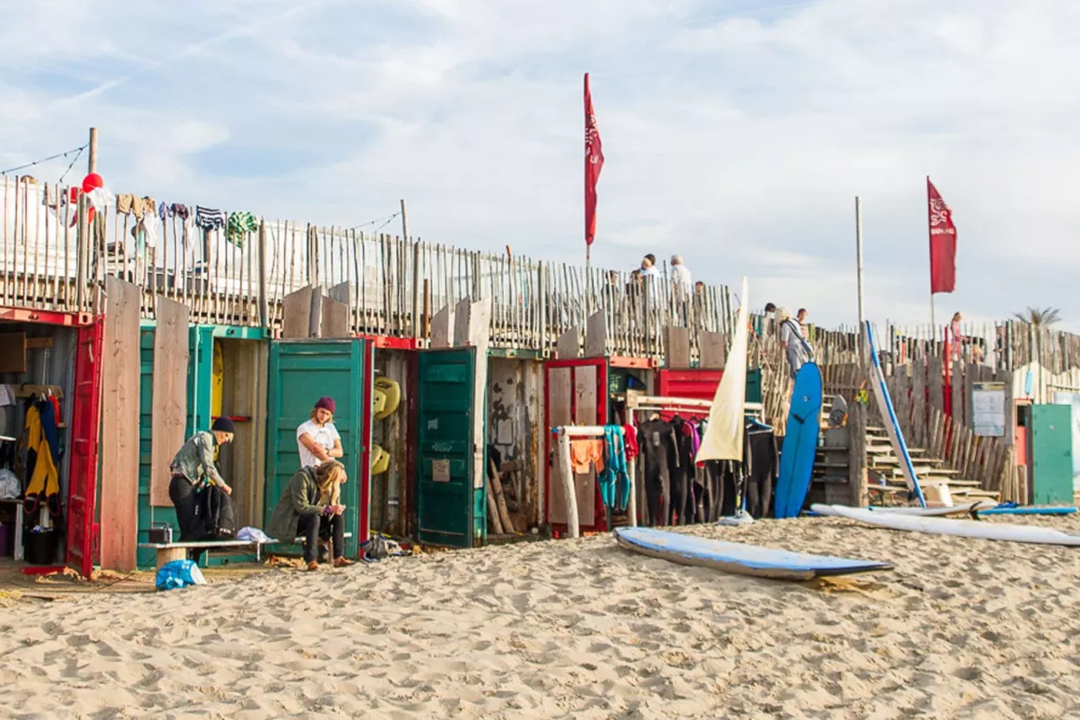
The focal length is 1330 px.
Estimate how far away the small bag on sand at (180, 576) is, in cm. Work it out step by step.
Edge pixels: (154, 583), (202, 574)
Actual size: about 35.4 cm
Size in the image = sqrt((202 - 154)^2 + (583 - 574)^2) = 49 px
Depth = focal length * actual size / size in the image = 1330 * 35.4 / 49 = 960.9 cm
